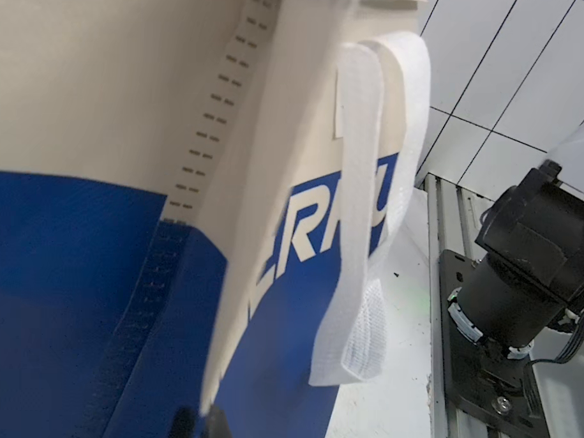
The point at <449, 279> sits 48.8cm from the camera.
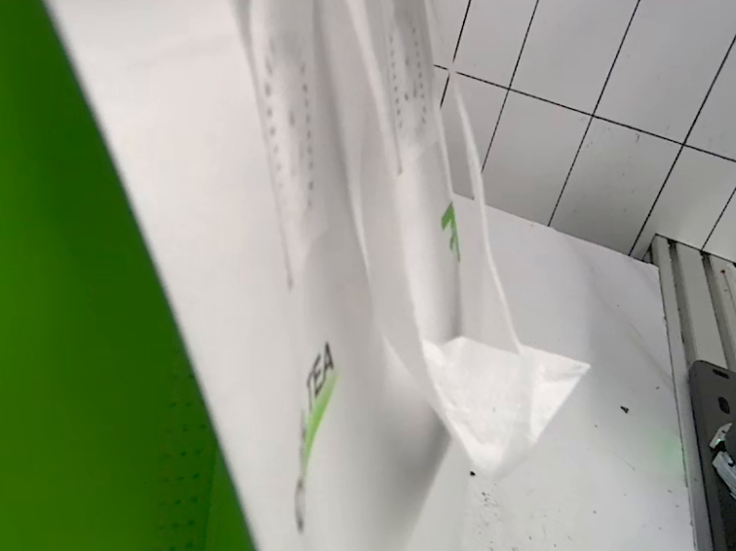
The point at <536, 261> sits 57.1cm from the camera.
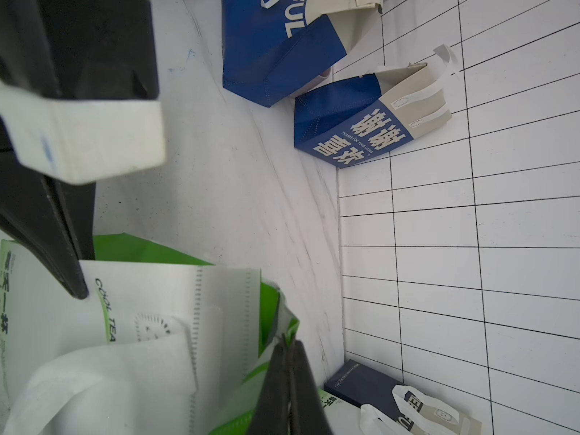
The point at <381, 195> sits 62.5cm from the camera.
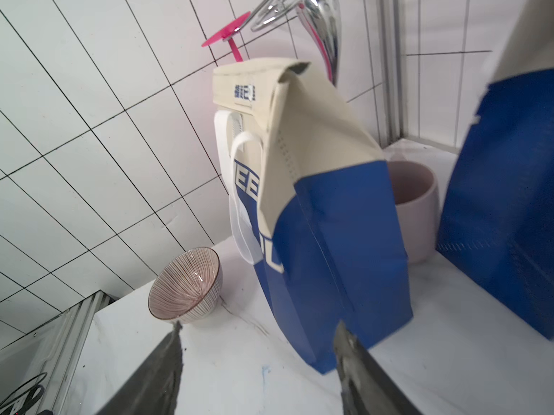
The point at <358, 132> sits 14.4cm from the camera.
